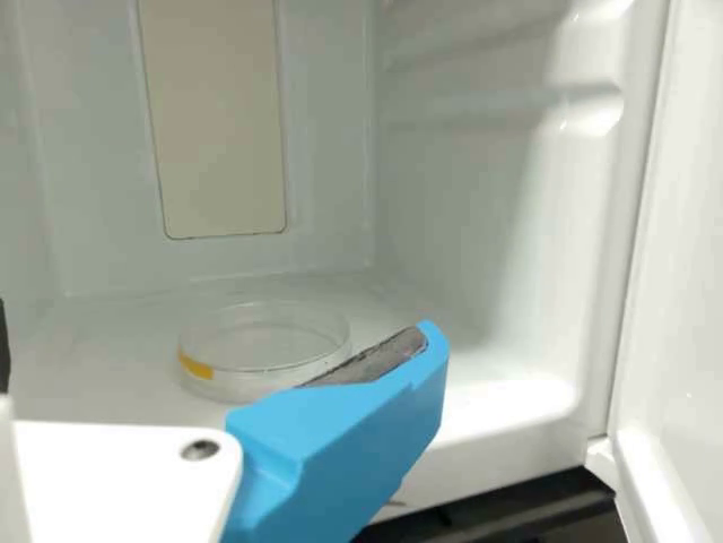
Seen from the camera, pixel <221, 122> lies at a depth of 41 centimetres.
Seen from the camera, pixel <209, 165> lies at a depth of 41 centimetres.
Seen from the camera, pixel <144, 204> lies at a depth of 41 centimetres.
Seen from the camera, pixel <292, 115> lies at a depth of 42 centimetres.
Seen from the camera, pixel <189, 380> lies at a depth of 27 centimetres.
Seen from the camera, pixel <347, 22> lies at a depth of 41 centimetres.
